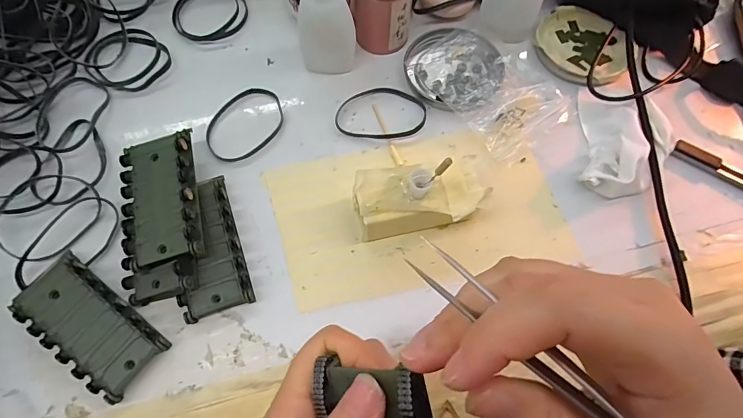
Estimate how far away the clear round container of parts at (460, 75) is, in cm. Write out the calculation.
Edges: (403, 70), (504, 70)
Real span ≈ 8.2 cm
Span in pixels = 504 - 403 = 101 px
Focal length ≈ 430 px
Depth = focal length * real span / span in pixels = 430 * 8.2 / 101 = 34.9 cm
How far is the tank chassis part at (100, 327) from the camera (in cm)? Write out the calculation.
Edges: (34, 279), (137, 373)
Real span ≈ 8.5 cm
Span in pixels = sqrt((137 - 34)^2 + (373 - 279)^2) = 139 px
Depth = focal length * real span / span in pixels = 430 * 8.5 / 139 = 26.3 cm
